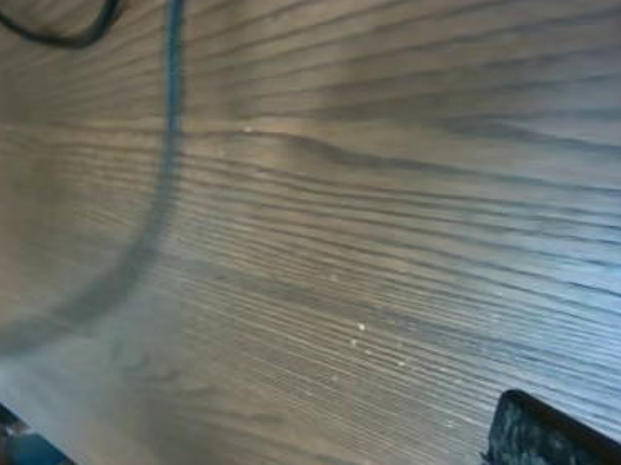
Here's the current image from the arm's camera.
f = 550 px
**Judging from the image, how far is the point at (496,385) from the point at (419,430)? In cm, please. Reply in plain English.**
Between the point at (496,385) and the point at (419,430), the distance is 4.8 centimetres.

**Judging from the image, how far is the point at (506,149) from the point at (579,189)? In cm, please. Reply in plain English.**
Between the point at (506,149) and the point at (579,189), the distance is 2.0 centimetres.

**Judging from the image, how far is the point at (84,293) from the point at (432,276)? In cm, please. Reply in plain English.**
Between the point at (84,293) and the point at (432,276), the distance is 26.3 centimetres.

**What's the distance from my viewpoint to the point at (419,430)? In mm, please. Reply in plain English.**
The distance from the camera to the point at (419,430) is 230 millimetres.

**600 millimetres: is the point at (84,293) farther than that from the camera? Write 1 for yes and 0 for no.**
0

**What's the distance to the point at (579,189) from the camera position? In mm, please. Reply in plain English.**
The depth of the point at (579,189) is 150 millimetres.

